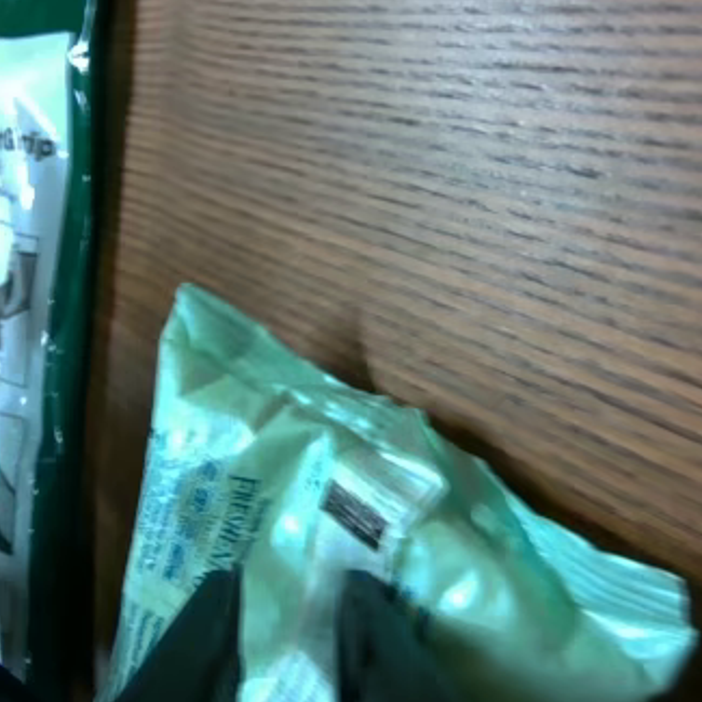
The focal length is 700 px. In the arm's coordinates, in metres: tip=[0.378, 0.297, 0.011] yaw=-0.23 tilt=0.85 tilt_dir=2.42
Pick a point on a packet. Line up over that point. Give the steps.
Packet: pixel (309, 484)
Spot straight below the gripper: (290, 603)
Error right in the picture ≈ 0.000 m
Error up in the picture ≈ 0.015 m
Picture right, in the arm's axes = (cos(yaw), sin(yaw)) = (cos(-0.23), sin(-0.23)) = (0.974, -0.228)
Picture up, in the arm's axes = (-sin(yaw), cos(yaw)) = (0.228, 0.974)
Move = error right × picture right + error up × picture up = 0.000 × (0.974, -0.228) + 0.015 × (0.228, 0.974) = (0.003, 0.015) m
Target = tip + move = (0.378, 0.297) + (0.003, 0.015) = (0.381, 0.312) m
Length of the move = √(0.003² + 0.015²) = 0.015 m
Already lined up (within 0.02 m)? 0.015 < 0.02, so yes
